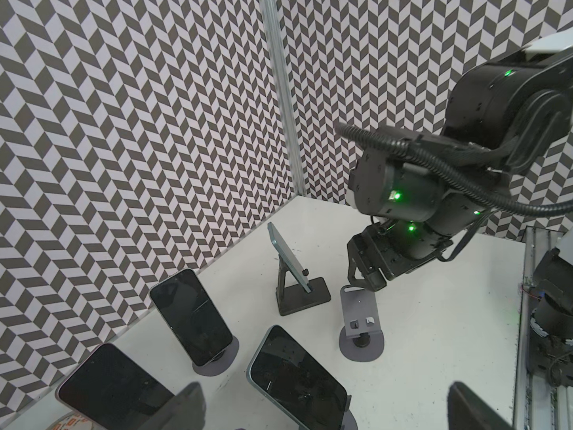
How much further along its pointing direction must the tool tip go to reach the level of the dark phone located at (108, 390)? Answer in a sentence.
Counting only the direction the gripper points, the dark phone located at (108, 390) is ahead of the jaw tips by 169 millimeters.
can u tell if the dark phone located at (108, 390) is left or right of gripper
Answer in a sentence.
For alignment with the dark phone located at (108, 390), the direction of travel is left.
